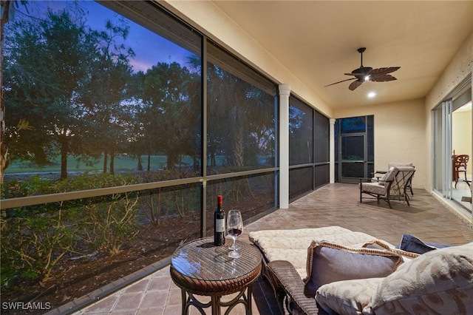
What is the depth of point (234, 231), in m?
1.317
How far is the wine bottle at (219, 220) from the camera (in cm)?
139.5
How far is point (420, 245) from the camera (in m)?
1.169
